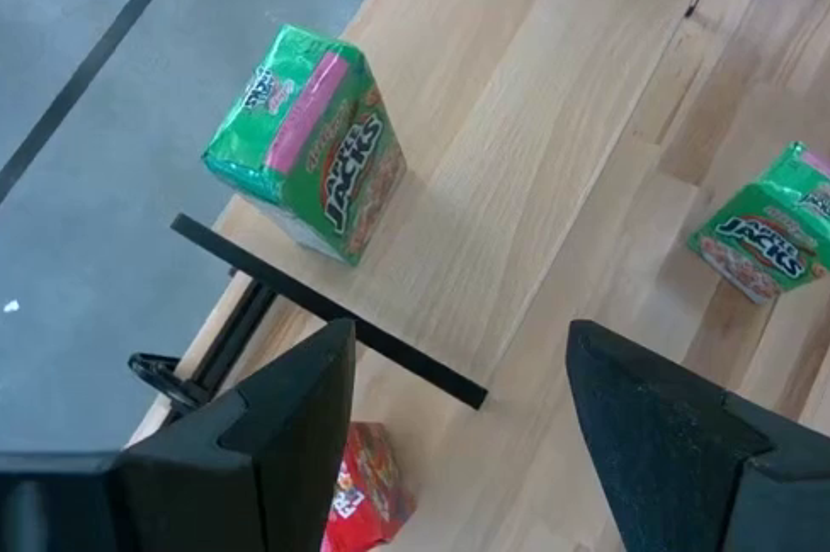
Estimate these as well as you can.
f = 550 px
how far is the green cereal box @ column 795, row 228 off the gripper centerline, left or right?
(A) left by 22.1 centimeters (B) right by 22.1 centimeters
B
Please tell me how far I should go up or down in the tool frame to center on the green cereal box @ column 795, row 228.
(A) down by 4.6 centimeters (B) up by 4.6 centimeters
A
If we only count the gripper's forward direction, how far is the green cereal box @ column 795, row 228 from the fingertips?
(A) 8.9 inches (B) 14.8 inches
A
